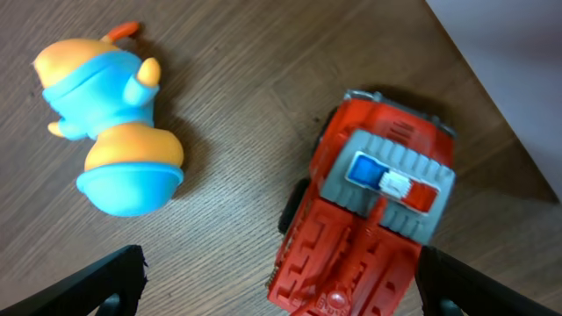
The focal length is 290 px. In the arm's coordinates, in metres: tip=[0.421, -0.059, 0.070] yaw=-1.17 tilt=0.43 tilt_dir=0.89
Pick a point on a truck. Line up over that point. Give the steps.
Truck: pixel (360, 218)
Where the gripper would land: (285, 246)
Error right in the picture ≈ 0.026 m
Error up in the picture ≈ 0.013 m
Picture right, in the arm's axes = (cos(yaw), sin(yaw)) = (cos(-1.17), sin(-1.17)) = (0.390, -0.921)
Picture up, in the arm's axes = (-sin(yaw), cos(yaw)) = (0.921, 0.390)
Move = error right × picture right + error up × picture up = 0.026 × (0.390, -0.921) + 0.013 × (0.921, 0.390) = (0.022, -0.019) m
Target = tip + move = (0.421, -0.059) + (0.022, -0.019) = (0.443, -0.078) m
Distance to move = √(0.022² + (-0.019)²) = 0.029 m
Already lined up (within 0.02 m)? 0.029 ≥ 0.02, so no
